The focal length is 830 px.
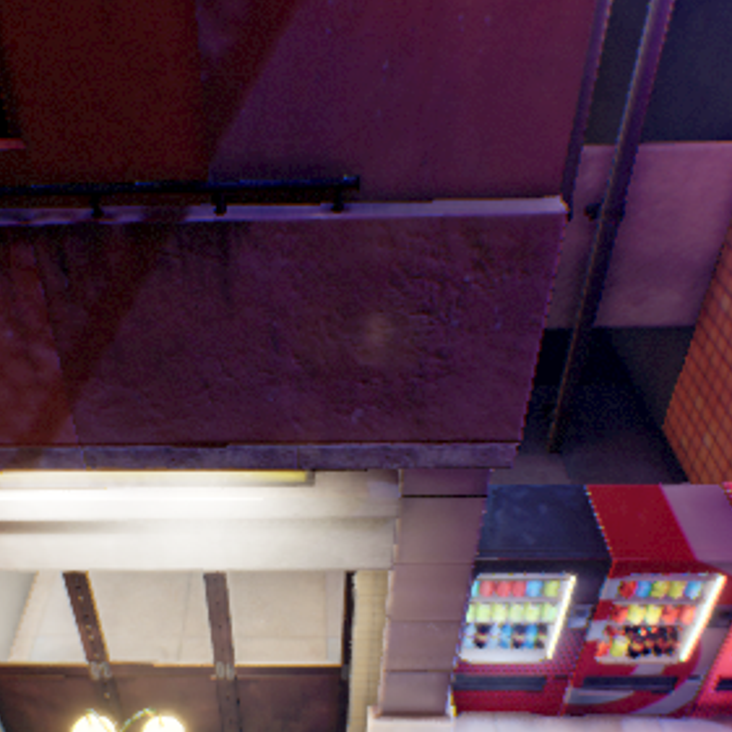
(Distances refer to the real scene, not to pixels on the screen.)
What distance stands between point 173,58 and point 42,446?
195 centimetres

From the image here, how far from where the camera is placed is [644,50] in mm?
8513

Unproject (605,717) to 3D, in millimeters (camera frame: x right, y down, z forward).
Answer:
(2189, 3265, 7564)

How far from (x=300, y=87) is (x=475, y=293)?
39.6 inches

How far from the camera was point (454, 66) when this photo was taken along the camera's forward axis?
3127 mm

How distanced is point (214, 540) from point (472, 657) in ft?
9.79

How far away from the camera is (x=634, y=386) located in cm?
1226

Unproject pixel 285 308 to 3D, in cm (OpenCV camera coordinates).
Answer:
(-34, -21, 342)

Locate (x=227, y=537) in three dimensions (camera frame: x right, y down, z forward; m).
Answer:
(-0.91, 1.13, 5.26)

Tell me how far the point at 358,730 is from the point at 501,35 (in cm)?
557

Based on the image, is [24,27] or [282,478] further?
[282,478]

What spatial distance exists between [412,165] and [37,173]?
7.22 ft

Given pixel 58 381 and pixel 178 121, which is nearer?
pixel 58 381

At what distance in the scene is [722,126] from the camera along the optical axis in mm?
10233

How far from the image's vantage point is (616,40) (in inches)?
541

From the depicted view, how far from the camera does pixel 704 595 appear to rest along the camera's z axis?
6909mm

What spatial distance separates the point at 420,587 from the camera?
5659 millimetres

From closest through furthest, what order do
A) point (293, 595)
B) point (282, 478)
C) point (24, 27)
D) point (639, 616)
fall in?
point (24, 27)
point (282, 478)
point (639, 616)
point (293, 595)

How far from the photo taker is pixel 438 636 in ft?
19.5

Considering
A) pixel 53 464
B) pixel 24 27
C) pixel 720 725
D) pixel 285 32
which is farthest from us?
pixel 720 725

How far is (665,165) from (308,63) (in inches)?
286

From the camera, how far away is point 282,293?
11.1 feet

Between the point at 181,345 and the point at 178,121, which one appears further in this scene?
the point at 178,121
